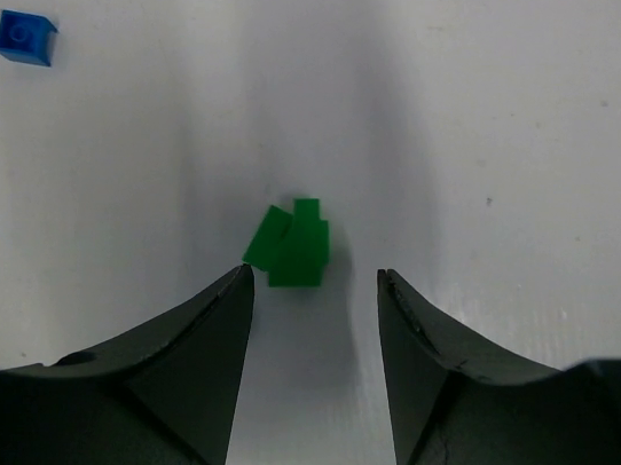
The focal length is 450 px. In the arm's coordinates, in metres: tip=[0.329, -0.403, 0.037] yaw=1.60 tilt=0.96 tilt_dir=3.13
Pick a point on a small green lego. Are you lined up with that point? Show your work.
Small green lego: pixel (290, 246)
Going straight down, the gripper lands at: (313, 275)
Gap right in the picture ≈ -0.009 m
Gap up in the picture ≈ 0.010 m
Picture right, in the arm's axes = (cos(yaw), sin(yaw)) = (cos(1.60), sin(1.60)) = (-0.029, 1.000)
Picture up, in the arm's axes = (-sin(yaw), cos(yaw)) = (-1.000, -0.029)
Move = gap right × picture right + gap up × picture up = -0.009 × (-0.029, 1.000) + 0.010 × (-1.000, -0.029) = (-0.010, -0.009) m
Goal = tip + move = (0.329, -0.403) + (-0.010, -0.009) = (0.319, -0.412) m
Length of the move = √((-0.010)² + (-0.009)²) = 0.013 m
Lined up (within 0.02 m)? 0.013 < 0.02, so yes
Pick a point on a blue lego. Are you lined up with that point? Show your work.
Blue lego: pixel (24, 39)
Going straight down, the gripper lands at: (313, 275)
Gap right in the picture ≈ -0.108 m
Gap up in the picture ≈ 0.085 m
Picture right, in the arm's axes = (cos(yaw), sin(yaw)) = (cos(1.60), sin(1.60)) = (-0.029, 1.000)
Picture up, in the arm's axes = (-sin(yaw), cos(yaw)) = (-1.000, -0.029)
Move = gap right × picture right + gap up × picture up = -0.108 × (-0.029, 1.000) + 0.085 × (-1.000, -0.029) = (-0.082, -0.110) m
Goal = tip + move = (0.329, -0.403) + (-0.082, -0.110) = (0.247, -0.513) m
Length of the move = √((-0.082)² + (-0.110)²) = 0.137 m
Lined up (within 0.02 m)? 0.137 ≥ 0.02, so no
